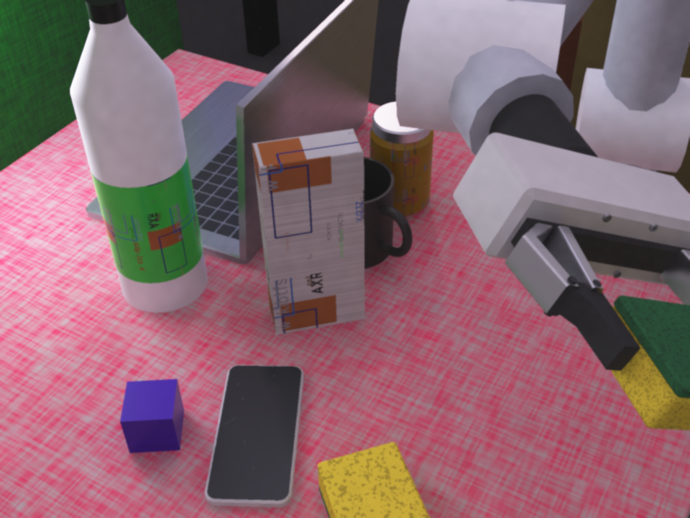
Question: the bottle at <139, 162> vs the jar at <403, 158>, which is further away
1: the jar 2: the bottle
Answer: 1

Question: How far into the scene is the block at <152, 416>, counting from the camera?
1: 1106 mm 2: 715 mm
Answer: 2

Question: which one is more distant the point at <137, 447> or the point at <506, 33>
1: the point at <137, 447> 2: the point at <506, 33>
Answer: 1

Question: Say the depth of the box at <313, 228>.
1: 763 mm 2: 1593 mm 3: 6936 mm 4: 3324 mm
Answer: 1

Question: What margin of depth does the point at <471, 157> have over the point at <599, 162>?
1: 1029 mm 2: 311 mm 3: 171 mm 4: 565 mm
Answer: 4

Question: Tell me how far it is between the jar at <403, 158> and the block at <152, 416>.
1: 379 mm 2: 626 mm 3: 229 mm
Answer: 1

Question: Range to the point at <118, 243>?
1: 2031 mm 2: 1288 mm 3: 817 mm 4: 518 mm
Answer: 3

